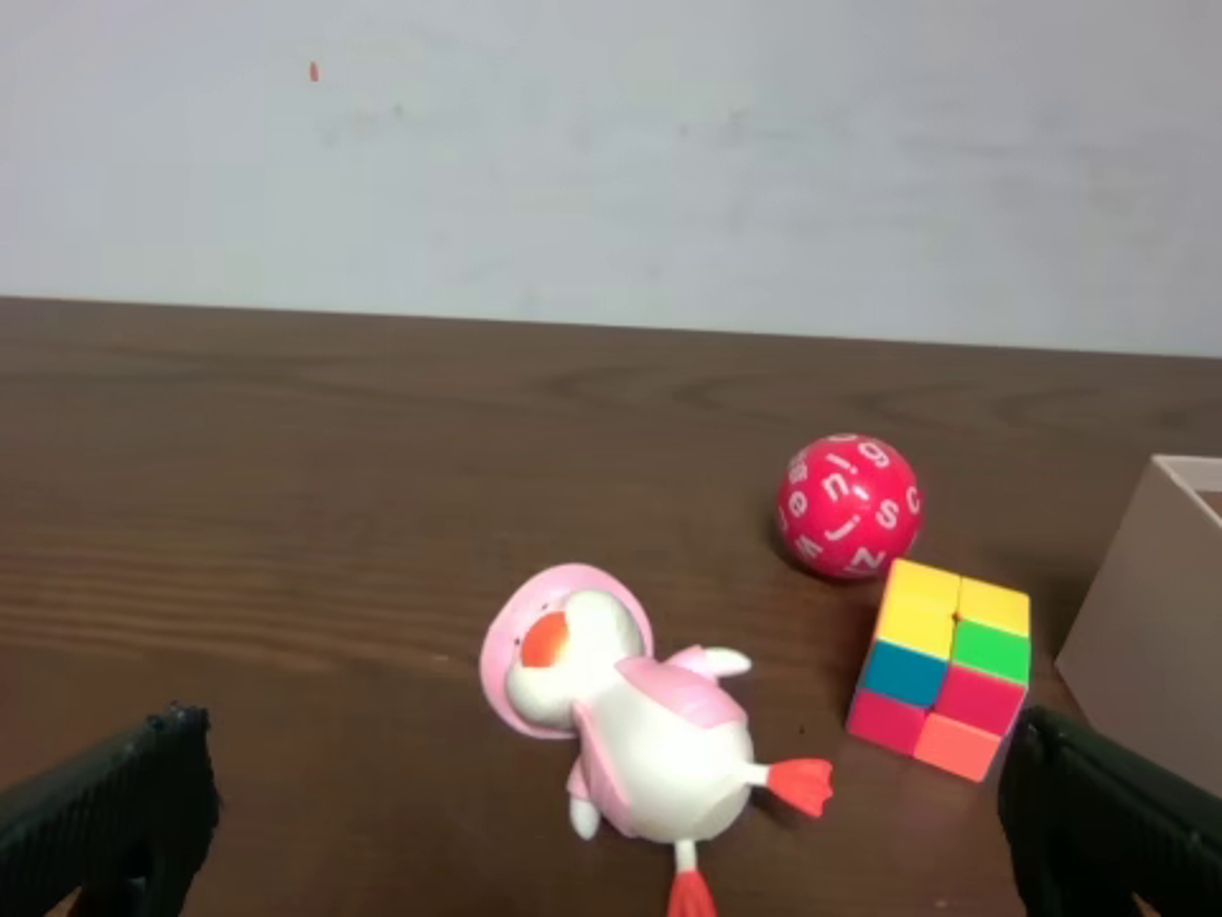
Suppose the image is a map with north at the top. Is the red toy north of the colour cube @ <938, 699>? yes
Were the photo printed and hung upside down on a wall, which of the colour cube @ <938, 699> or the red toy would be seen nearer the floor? the red toy
